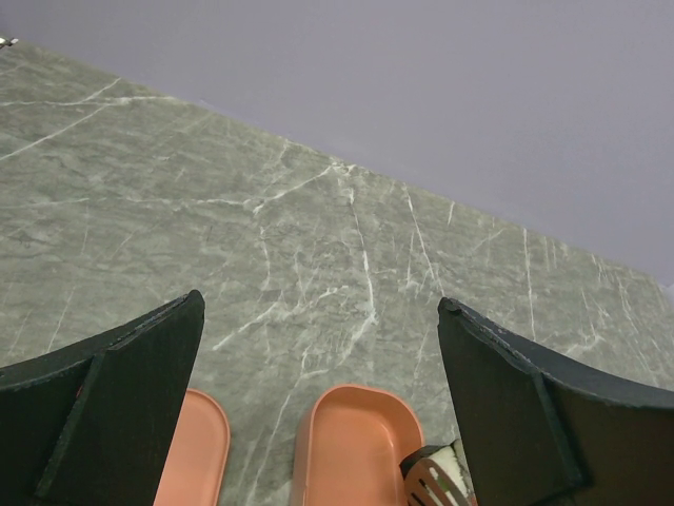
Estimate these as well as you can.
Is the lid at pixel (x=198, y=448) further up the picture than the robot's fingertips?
No.
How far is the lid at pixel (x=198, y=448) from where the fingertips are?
Around 22.5 centimeters.
